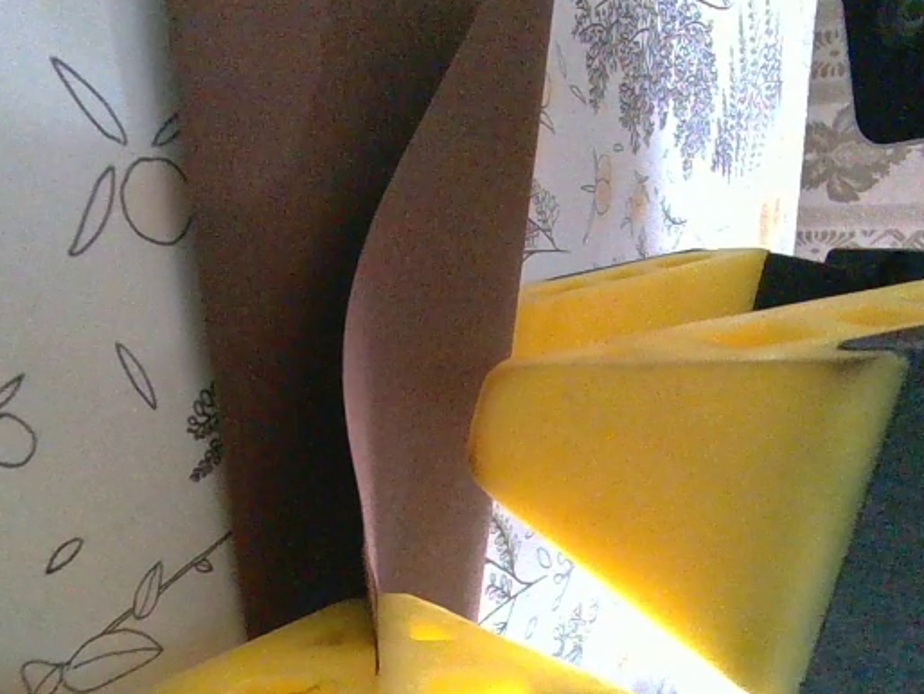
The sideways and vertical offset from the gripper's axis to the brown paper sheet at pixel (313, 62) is 1 cm to the left and 7 cm up.
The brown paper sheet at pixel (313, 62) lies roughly 8 cm from the fingertips.
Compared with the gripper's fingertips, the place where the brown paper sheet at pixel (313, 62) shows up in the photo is higher.
